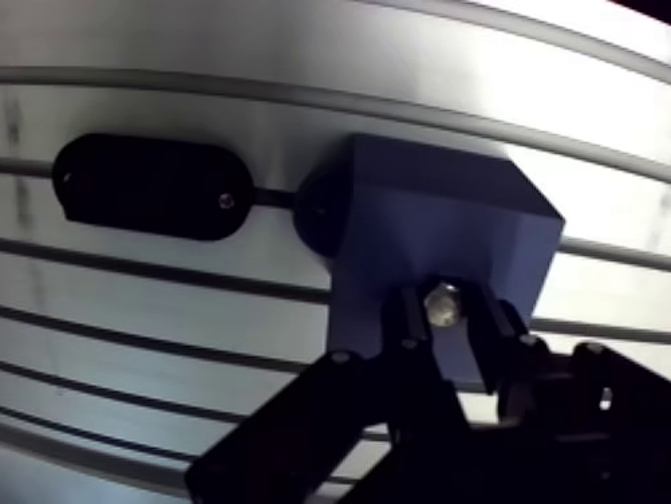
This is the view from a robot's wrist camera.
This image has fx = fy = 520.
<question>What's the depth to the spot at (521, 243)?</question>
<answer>Roughly 0.170 meters.</answer>
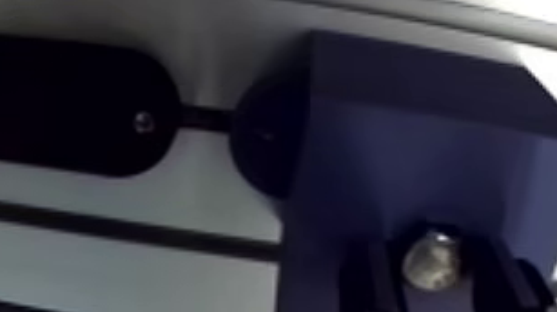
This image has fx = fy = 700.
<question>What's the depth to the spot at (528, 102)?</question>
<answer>Roughly 0.188 meters.</answer>
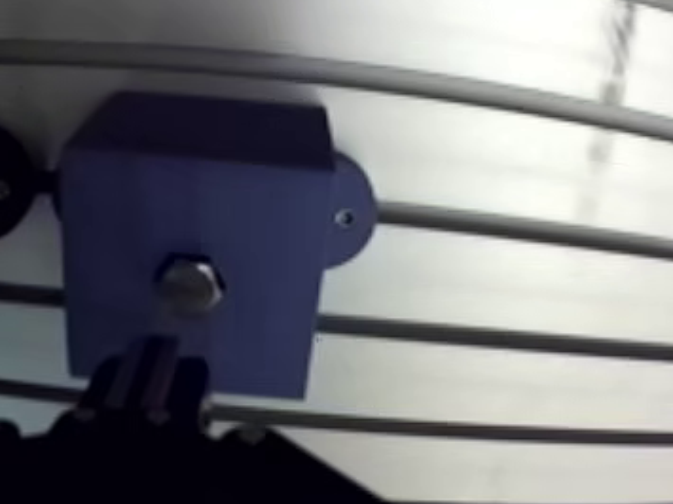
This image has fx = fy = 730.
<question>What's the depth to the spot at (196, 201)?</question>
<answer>Roughly 0.191 meters.</answer>
